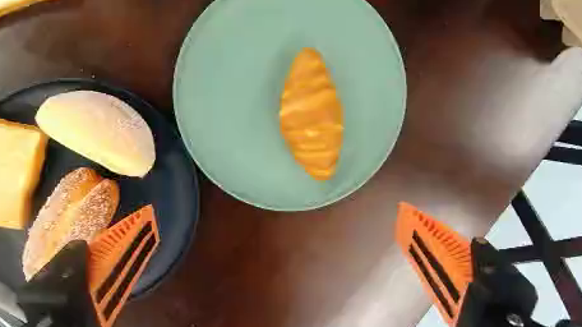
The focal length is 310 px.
After applying np.flipud to the image, which would appear higher, the golden croissant or the scored roll?
=> The scored roll
To look directly at the pale bun, should a person facing the camera head-on turn left or right?
=> Right
Scanning sideways across the image, starting from which edge, right or left, would the pale bun turn up sooner?
=> Left
Imagine arms parked at each side of the frame. Which arm, right or left, would need to stretch less to reach the black plate seen at (183,239)?
=> Left
If the golden croissant is towed to the left on screen, is it being pulled toward the scored roll?
=> Yes
